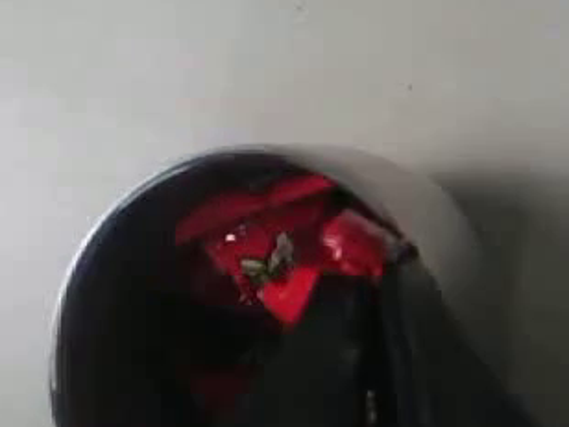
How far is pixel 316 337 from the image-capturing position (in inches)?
3.84

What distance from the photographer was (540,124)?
206mm

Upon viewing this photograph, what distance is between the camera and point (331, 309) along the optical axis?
0.103 meters

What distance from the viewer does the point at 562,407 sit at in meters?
0.203

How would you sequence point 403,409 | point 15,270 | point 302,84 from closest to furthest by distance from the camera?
point 403,409 → point 302,84 → point 15,270

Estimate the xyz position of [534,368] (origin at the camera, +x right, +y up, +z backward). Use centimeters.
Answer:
(5.6, -3.4, -20.5)

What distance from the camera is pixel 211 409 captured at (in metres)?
0.190

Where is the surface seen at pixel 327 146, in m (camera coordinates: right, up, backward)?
(0.010, 0.016, -0.223)

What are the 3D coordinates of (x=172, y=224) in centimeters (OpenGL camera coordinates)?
(-2.0, -0.2, -16.6)

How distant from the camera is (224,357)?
7.67 inches

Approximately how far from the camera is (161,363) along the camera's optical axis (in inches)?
7.22

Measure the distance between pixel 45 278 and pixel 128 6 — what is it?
7.5 centimetres

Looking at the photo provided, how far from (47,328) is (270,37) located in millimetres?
95

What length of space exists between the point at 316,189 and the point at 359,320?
0.060 m

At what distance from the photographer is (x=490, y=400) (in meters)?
0.085

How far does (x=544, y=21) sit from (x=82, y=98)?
0.409 ft

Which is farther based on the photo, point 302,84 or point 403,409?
point 302,84

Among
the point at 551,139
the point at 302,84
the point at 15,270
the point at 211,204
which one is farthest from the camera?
the point at 15,270

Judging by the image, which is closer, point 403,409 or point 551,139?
point 403,409

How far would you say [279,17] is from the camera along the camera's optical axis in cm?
23.2

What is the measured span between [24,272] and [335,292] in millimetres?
165

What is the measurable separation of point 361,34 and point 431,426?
0.510 feet
